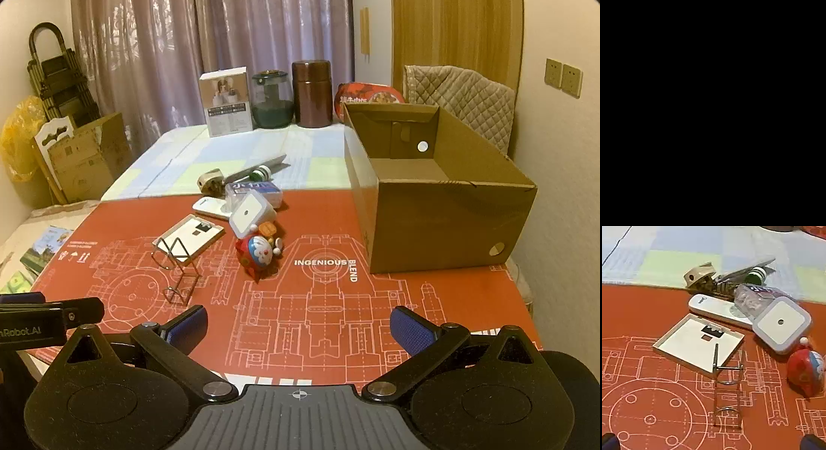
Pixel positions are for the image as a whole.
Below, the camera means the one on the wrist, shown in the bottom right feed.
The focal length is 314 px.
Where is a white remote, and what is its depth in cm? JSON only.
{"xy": [714, 307], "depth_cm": 44.3}
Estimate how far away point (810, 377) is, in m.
0.335
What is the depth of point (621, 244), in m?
0.600
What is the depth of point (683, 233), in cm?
66.1
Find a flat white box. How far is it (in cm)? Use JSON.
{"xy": [700, 343], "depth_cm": 40.2}
